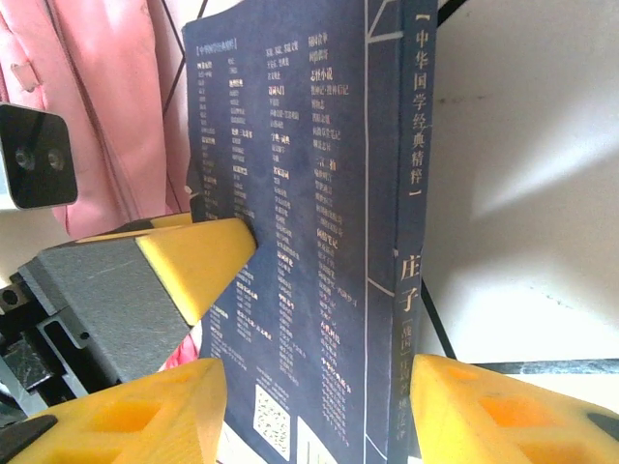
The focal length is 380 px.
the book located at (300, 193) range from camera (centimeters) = 11.6
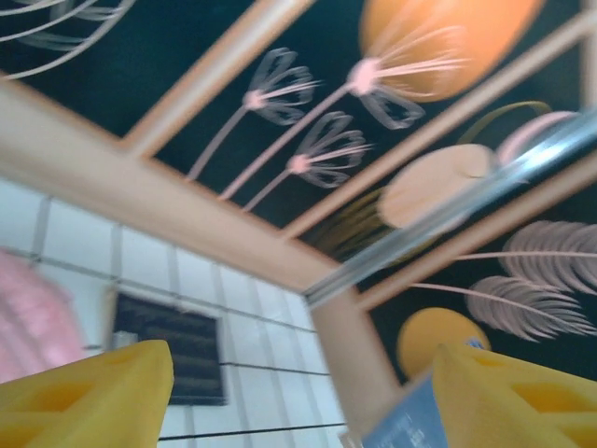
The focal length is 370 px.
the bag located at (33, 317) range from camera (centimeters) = 29.2
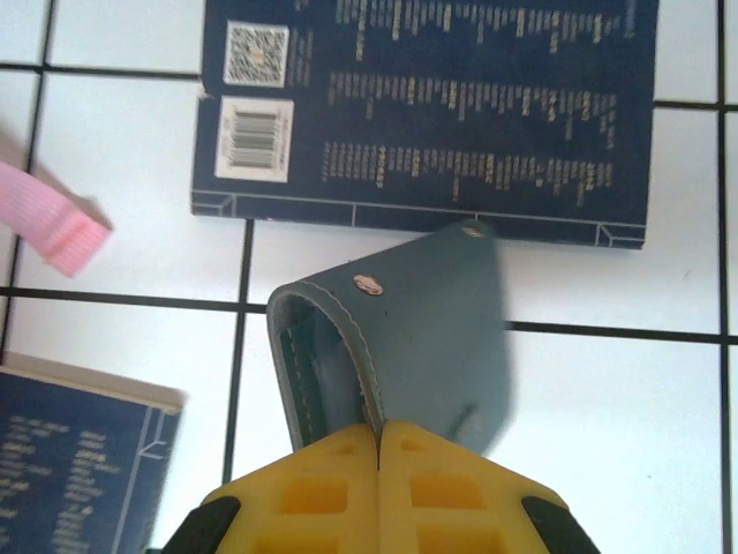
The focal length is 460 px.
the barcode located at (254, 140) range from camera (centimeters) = 18.4
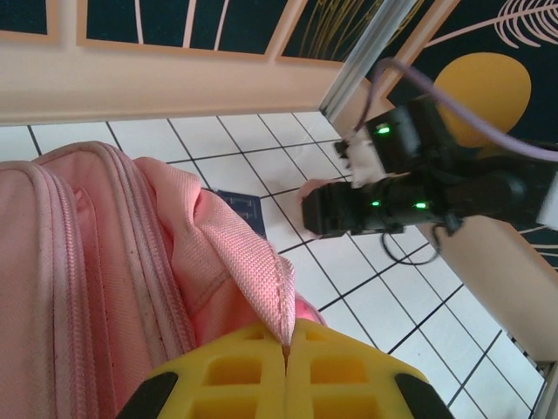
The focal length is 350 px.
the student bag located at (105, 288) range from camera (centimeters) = 12.3
